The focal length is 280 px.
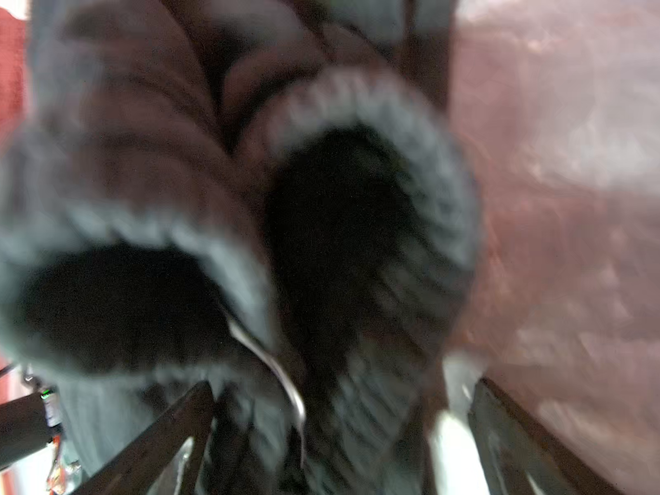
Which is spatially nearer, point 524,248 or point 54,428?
point 524,248

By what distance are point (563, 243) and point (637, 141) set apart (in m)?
0.03

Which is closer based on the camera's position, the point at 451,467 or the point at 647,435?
the point at 647,435

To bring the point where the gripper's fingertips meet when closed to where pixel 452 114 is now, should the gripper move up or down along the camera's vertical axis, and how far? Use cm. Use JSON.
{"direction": "up", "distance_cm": 9.3}

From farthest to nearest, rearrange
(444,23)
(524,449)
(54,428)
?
(54,428) → (444,23) → (524,449)

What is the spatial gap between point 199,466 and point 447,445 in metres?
0.09

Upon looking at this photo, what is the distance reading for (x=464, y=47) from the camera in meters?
0.09

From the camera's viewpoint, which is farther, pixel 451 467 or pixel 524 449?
pixel 451 467

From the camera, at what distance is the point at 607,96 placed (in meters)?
0.07

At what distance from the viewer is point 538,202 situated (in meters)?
0.08

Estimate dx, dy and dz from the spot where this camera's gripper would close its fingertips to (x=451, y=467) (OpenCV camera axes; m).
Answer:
(0.043, 0.027, 0.007)

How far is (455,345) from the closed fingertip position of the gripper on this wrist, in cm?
4.6

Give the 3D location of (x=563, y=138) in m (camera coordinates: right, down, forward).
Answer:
(0.070, -0.030, 0.080)

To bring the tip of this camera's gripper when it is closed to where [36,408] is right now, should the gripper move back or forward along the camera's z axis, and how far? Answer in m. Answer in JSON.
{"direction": "forward", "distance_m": 0.227}

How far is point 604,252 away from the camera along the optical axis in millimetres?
76

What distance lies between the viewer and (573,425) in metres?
0.08

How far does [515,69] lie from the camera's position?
0.09 meters

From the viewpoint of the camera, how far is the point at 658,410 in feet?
0.23

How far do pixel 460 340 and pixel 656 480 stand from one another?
5.5 centimetres

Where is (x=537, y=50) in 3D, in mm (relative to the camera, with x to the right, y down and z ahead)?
(64, -57, 82)

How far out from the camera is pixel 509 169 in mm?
88

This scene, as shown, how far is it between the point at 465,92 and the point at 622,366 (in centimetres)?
9.0

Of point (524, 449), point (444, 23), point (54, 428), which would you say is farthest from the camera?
point (54, 428)

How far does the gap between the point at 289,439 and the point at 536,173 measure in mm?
109

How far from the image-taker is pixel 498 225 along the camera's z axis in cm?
9.0

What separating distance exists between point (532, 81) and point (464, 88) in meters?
0.02

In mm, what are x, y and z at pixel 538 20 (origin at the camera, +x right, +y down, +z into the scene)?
(64, -66, 82)
